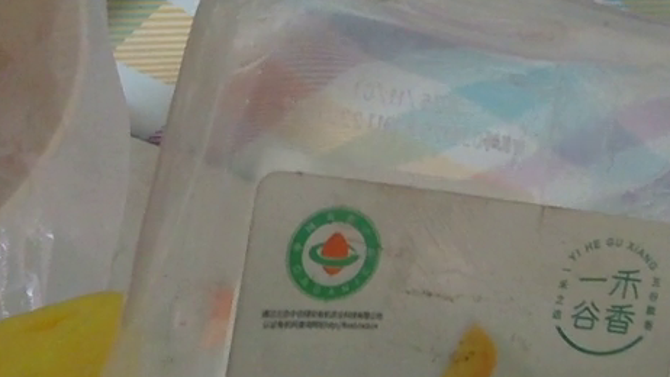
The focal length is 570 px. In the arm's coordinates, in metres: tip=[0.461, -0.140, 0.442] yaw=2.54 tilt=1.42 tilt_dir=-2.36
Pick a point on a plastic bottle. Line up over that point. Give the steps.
Plastic bottle: pixel (443, 221)
Where the gripper would land: (424, 326)
Gap right in the image ≈ -0.019 m (measured parallel to the ground, though from here the point appears right of the landing spot)
Gap up in the image ≈ 0.000 m
Image right, in the arm's axes = (cos(yaw), sin(yaw)) = (cos(2.54), sin(2.54)) = (-0.824, 0.566)
Image up, in the arm's axes = (-sin(yaw), cos(yaw)) = (-0.566, -0.824)
Move = gap right × image right + gap up × image up = -0.019 × (-0.824, 0.566) + 0.000 × (-0.566, -0.824) = (0.016, -0.011) m
New position = tip + move = (0.461, -0.140) + (0.016, -0.011) = (0.477, -0.151) m
Distance to move = √(0.016² + (-0.011)²) = 0.019 m
Lined up to begin with (within 0.02 m)? 0.019 < 0.02, so yes
